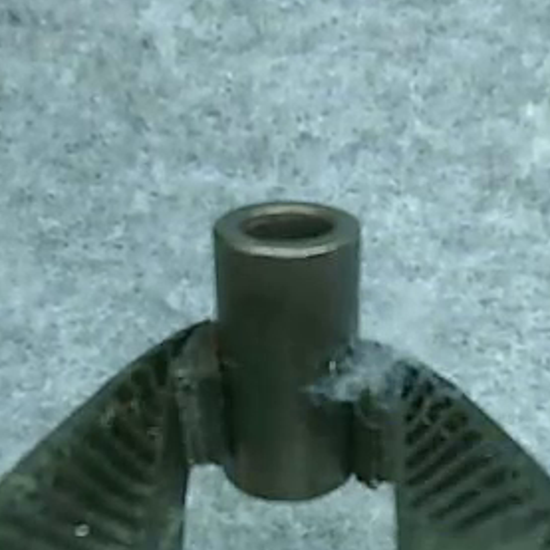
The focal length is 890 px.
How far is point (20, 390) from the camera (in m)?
0.157
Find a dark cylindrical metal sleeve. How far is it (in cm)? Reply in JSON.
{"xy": [288, 257], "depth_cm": 10.5}
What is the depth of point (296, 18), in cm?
16.1
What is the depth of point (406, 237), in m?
0.158
